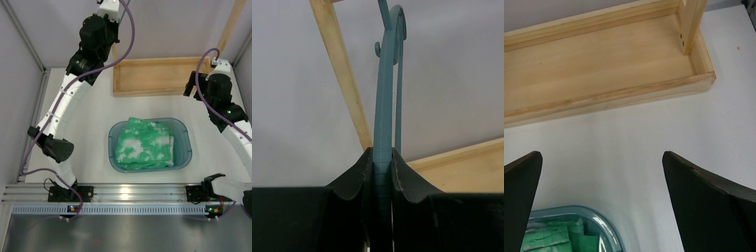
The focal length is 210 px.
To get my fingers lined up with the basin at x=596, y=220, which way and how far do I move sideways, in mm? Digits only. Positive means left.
12

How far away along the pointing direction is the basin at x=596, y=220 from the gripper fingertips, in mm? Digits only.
11

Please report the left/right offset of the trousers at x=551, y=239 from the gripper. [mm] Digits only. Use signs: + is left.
81

